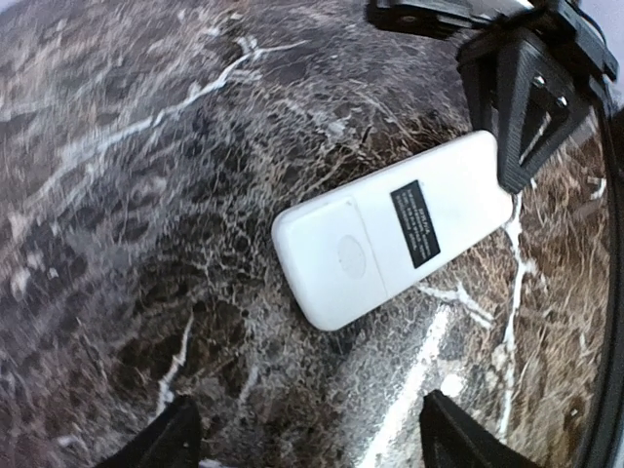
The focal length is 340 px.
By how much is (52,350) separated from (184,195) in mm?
104

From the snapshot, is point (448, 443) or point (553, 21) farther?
point (553, 21)

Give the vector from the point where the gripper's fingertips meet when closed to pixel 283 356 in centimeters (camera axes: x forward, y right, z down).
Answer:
(4.7, -1.1, -0.1)

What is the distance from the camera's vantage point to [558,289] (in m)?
0.18

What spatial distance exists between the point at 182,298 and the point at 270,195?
0.223 ft

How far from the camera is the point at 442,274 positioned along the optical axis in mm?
167

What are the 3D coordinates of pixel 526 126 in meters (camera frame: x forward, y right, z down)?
(0.172, 0.141, -0.069)

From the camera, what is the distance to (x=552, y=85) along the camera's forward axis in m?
0.13

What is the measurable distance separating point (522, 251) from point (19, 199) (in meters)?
0.31

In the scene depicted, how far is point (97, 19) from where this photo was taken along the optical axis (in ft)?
0.73

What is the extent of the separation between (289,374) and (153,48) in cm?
24.2

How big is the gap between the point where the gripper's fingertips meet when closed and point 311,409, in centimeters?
4.4

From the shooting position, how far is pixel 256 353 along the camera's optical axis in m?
0.14

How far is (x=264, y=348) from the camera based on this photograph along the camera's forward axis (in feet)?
0.46

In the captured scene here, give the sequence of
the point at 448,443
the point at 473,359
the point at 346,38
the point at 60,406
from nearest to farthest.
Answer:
the point at 448,443, the point at 60,406, the point at 473,359, the point at 346,38

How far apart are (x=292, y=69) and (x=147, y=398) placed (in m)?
0.22

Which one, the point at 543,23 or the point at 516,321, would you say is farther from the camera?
the point at 516,321

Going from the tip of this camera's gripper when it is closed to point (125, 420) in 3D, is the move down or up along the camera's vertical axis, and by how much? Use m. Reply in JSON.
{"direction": "down", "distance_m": 0.026}

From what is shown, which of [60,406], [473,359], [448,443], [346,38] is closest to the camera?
[448,443]

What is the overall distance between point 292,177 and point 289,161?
1.1 centimetres

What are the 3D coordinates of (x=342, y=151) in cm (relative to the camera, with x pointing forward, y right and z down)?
(19.1, 2.3, -4.9)

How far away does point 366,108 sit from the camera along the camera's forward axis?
0.21 metres

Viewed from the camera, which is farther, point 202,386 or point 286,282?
point 286,282

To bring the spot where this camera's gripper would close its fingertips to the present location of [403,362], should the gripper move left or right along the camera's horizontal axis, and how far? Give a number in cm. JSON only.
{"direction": "right", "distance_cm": 4.4}

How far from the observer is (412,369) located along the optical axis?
0.14 m

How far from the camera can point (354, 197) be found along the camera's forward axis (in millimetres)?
134

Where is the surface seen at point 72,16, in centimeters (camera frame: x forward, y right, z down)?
(22.5, -22.8, -21.6)
